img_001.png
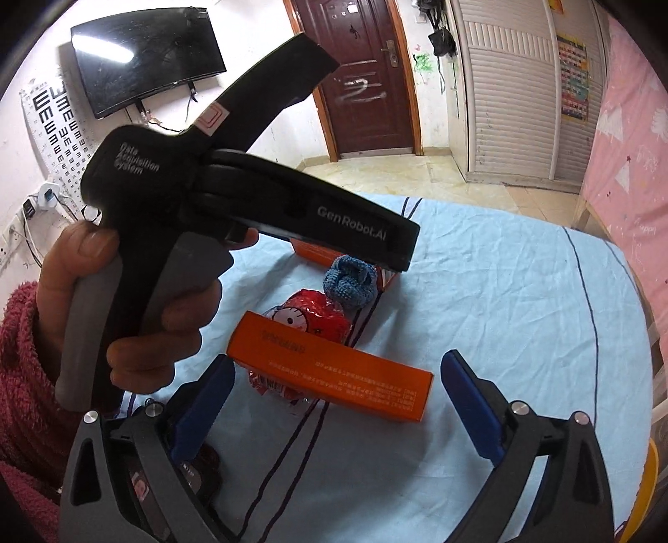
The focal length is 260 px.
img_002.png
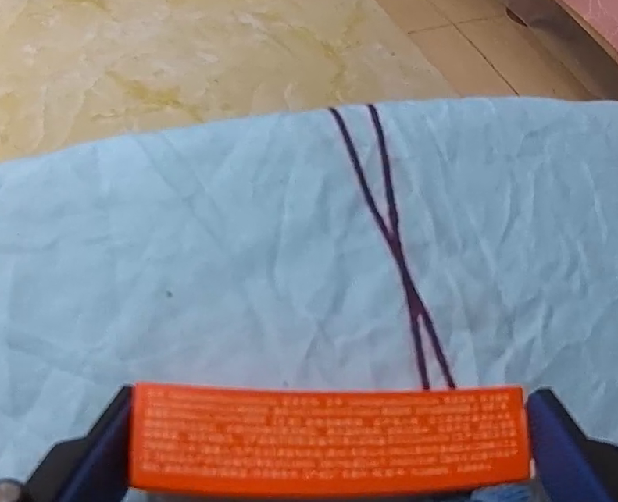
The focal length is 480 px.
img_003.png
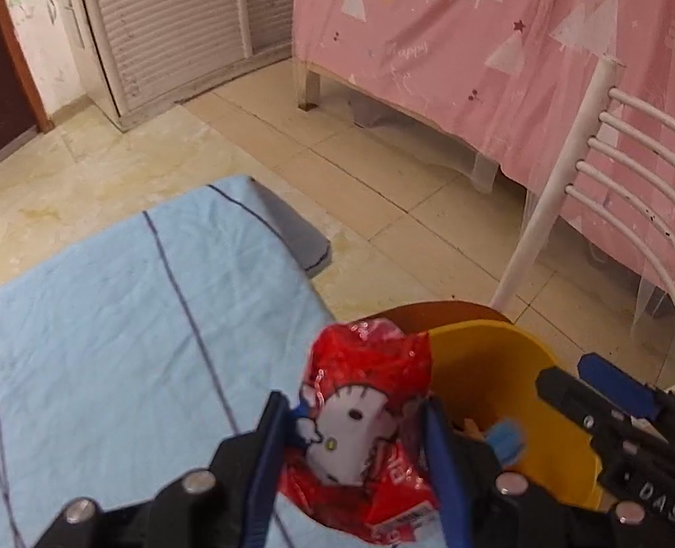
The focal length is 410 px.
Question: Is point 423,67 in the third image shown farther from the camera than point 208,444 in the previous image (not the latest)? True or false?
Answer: True.

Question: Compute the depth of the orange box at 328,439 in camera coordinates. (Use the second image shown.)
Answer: 9.7 cm.

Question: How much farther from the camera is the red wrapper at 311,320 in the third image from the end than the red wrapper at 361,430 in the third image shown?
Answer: 3.5 cm.

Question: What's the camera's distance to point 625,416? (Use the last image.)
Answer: 13.9 cm.

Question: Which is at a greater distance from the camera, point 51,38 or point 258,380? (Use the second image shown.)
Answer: Point 51,38.

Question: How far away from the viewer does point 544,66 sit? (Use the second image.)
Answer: 132.5 cm.

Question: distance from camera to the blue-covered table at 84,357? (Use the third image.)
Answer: 22.3 cm.

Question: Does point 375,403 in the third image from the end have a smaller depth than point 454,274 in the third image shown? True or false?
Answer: True.

